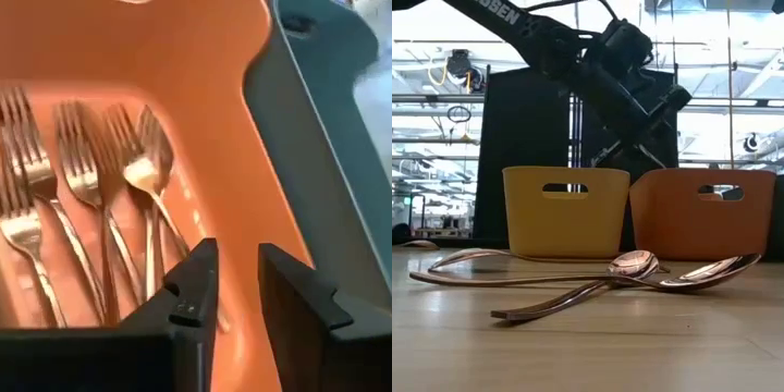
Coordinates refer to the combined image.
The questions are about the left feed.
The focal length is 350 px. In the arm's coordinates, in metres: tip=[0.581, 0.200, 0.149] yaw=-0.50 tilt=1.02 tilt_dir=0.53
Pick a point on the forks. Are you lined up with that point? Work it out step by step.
Forks: at (82, 186)
Going straight down, the gripper lands at: (81, 313)
Gap right in the image ≈ -0.015 m
Gap up in the image ≈ 0.073 m
Image right, in the arm's axes = (cos(yaw), sin(yaw)) = (cos(-0.50), sin(-0.50)) = (0.878, -0.479)
Image up, in the arm's axes = (-sin(yaw), cos(yaw)) = (0.479, 0.878)
Move = gap right × image right + gap up × image up = -0.015 × (0.878, -0.479) + 0.073 × (0.479, 0.878) = (0.022, 0.071) m
Goal = tip + move = (0.581, 0.200) + (0.022, 0.071) = (0.603, 0.271) m
Distance to move = √(0.022² + 0.071²) = 0.074 m
Lined up (within 0.02 m)? 0.074 ≥ 0.02, so no
